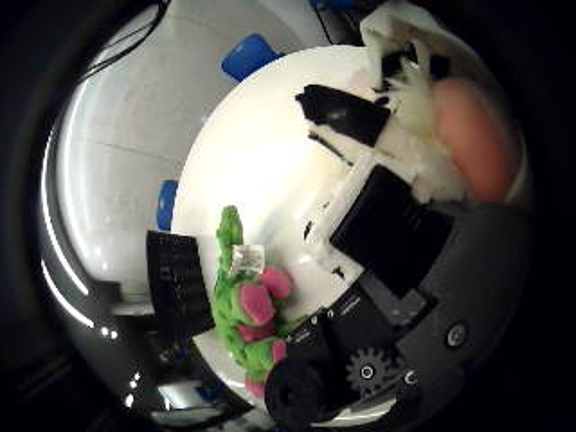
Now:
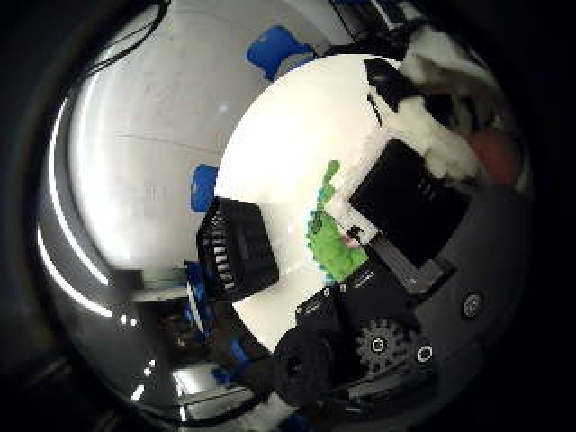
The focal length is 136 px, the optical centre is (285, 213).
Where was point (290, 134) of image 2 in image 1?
[225, 155]
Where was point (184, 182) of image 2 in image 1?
[154, 196]
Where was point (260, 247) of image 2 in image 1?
[190, 291]
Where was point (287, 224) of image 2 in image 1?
[215, 269]
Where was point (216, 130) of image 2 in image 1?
[190, 143]
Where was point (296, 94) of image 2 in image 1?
[240, 106]
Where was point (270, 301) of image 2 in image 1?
[214, 343]
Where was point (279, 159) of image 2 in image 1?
[213, 186]
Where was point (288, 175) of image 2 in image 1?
[217, 209]
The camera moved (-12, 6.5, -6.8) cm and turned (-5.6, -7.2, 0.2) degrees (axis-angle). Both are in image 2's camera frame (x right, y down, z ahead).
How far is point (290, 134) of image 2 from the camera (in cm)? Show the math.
In image 1: (225, 155)
Lens distortion: too large to triangulate
Depth ≈ 35.8 cm
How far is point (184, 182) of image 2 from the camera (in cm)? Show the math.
In image 1: (154, 196)
Lens distortion: too large to triangulate
Depth ≈ 177.4 cm
